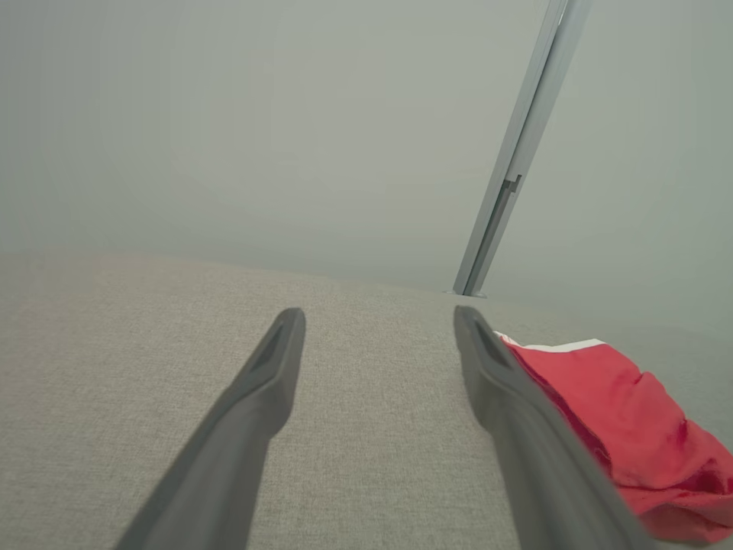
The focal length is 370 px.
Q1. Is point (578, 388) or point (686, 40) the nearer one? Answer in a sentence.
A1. Point (578, 388) is in front.

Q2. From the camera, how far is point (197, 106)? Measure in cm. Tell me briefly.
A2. About 61 centimetres from the camera.

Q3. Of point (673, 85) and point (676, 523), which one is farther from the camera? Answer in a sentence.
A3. Point (673, 85), it's more distant.

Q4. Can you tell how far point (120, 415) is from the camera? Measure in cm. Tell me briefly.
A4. 23 centimetres, roughly.

